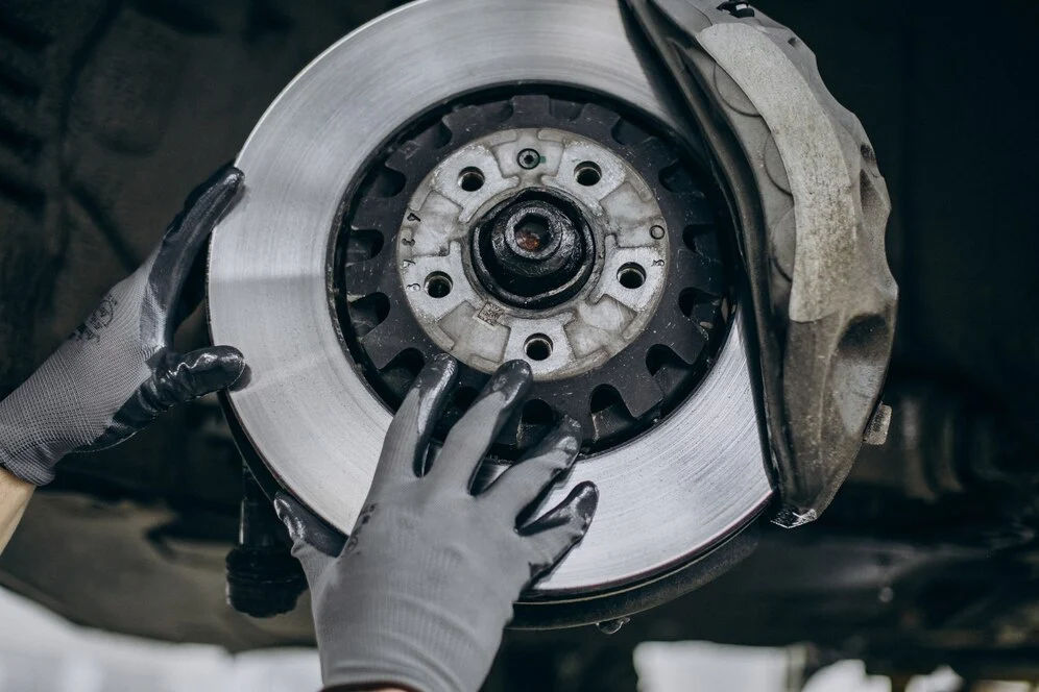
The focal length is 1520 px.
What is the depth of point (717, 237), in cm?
93.0
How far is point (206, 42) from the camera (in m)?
1.172
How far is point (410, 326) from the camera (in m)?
0.916
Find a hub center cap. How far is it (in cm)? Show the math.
Location: (534, 250)
Edges: (474, 265), (592, 236)
Size in pixels = sqrt((592 - 474)^2 + (265 - 236)^2) = 122 px
Physical size: about 7.2 cm
Depth = focal length * physical size / size in pixels = 1520 * 7.2 / 122 = 89.7 cm
